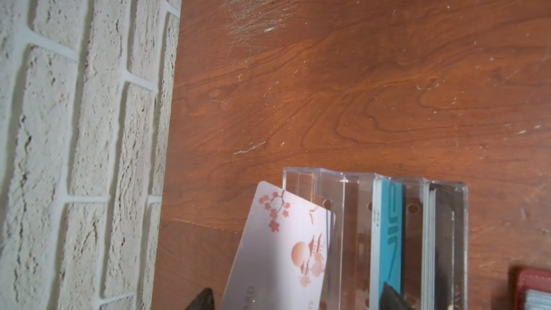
What's the fingertip-to-target distance if the target is the blossom card, in centimeters? Round it. Number only.

2

